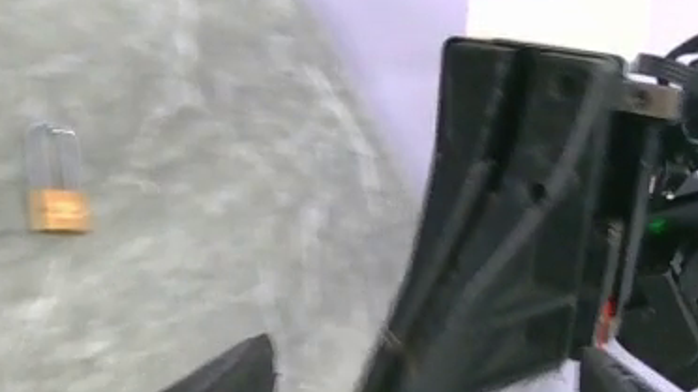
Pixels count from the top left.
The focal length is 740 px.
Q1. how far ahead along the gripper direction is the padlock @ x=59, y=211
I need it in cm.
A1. 23.4 cm ahead.

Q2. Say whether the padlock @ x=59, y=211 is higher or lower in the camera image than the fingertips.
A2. In the camera image, the padlock @ x=59, y=211 appears higher than the fingertips.

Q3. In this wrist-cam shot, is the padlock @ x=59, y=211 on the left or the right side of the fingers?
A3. My answer: left.

